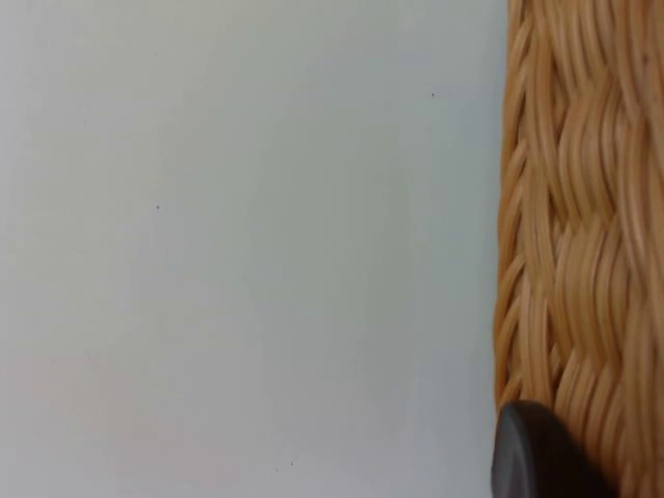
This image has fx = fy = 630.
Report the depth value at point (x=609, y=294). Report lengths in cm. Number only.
9.5
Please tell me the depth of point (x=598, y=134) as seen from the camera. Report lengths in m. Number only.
0.097
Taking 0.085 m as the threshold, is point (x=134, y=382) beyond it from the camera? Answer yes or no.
Yes
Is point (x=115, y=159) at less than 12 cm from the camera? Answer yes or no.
No
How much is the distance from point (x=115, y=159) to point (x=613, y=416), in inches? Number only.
6.9
